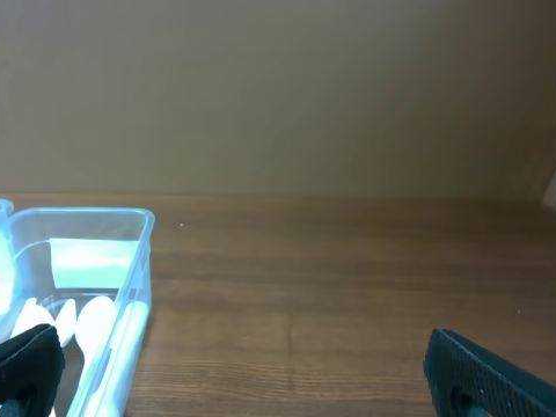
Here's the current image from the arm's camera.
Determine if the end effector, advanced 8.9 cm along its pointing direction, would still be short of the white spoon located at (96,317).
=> yes
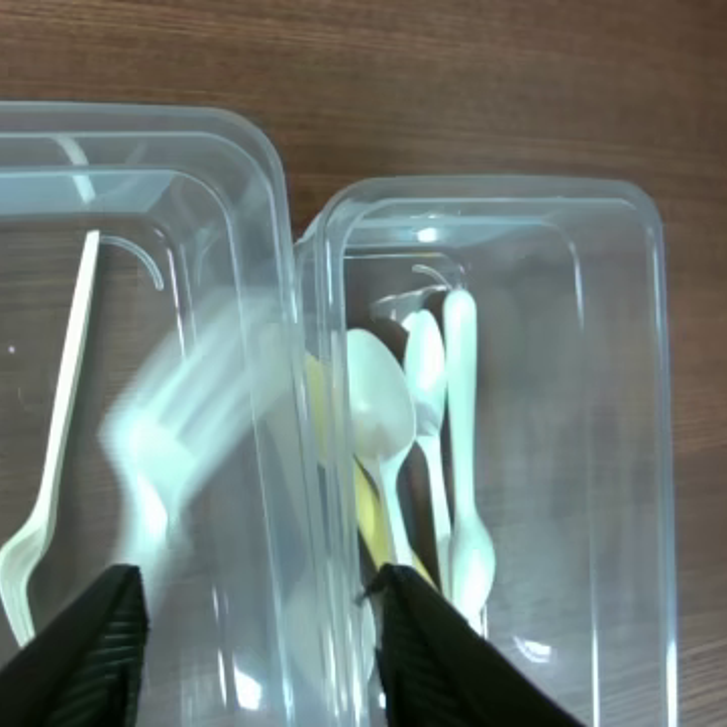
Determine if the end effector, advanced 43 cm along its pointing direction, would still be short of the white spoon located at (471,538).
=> no
